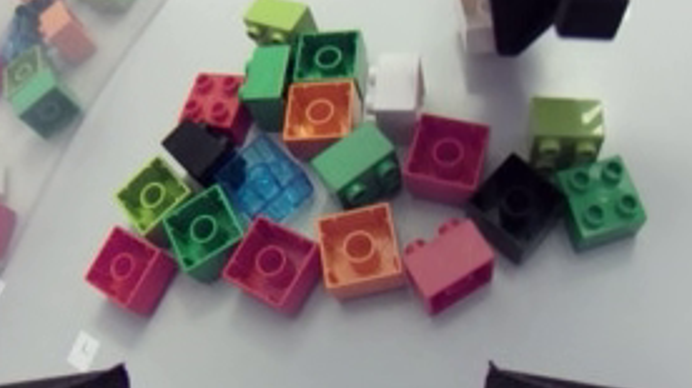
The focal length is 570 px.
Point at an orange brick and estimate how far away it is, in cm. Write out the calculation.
Pixel: (359, 241)
Edge pixels: (323, 260), (396, 244)
Apparent size = √((396 - 323)² + (260 - 244)²) = 75 px
Actual size ≈ 3.2 cm
Distance = focal length × actual size / apparent size = 570 × 3.2 / 75 = 24.3 cm
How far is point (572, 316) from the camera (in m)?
0.218
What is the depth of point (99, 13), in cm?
30.3
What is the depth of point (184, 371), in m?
0.255
